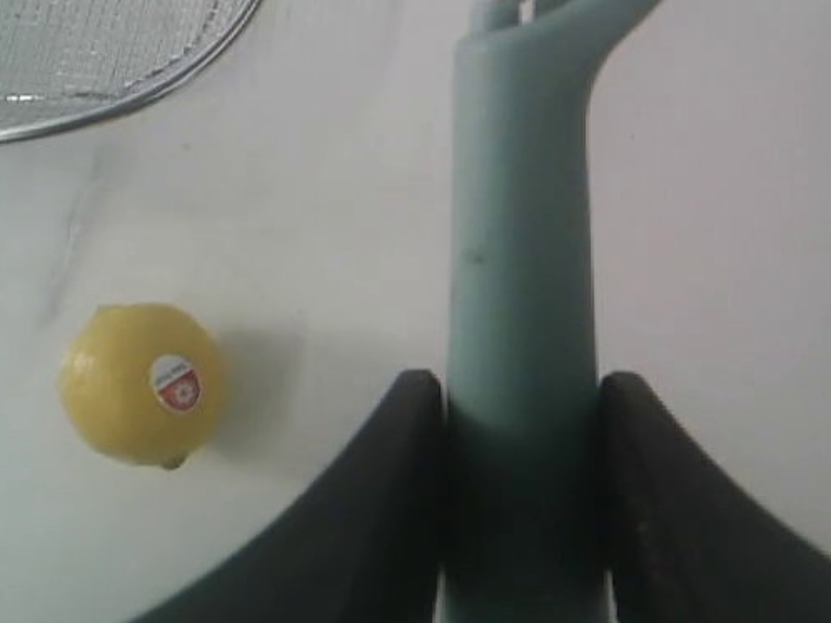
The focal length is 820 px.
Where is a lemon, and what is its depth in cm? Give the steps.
Pixel: (141, 381)
Endpoints: (130, 463), (153, 303)
Span in the image = sqrt((153 - 130)**2 + (463 - 303)**2) = 162 px
True span ~ 6.1 cm
Distance = focal length * true span / span in the image = 820 * 6.1 / 162 = 30.9 cm
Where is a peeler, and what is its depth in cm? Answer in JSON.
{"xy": [523, 256], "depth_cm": 10.6}
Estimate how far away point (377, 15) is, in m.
0.405
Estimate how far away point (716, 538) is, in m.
0.075
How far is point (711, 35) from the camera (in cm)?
40.2
